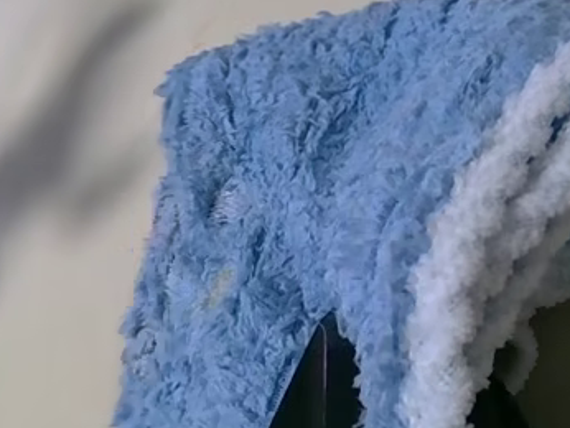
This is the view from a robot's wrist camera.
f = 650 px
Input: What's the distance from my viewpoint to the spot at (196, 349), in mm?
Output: 136 mm
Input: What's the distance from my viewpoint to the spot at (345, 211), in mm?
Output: 109 mm
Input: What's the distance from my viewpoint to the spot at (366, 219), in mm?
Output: 101 mm
